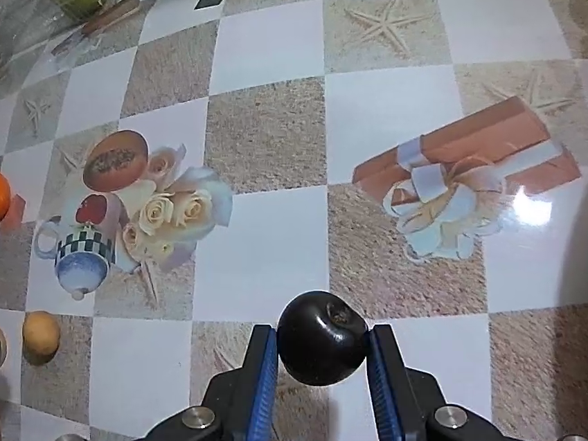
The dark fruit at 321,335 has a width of 1.0 in.
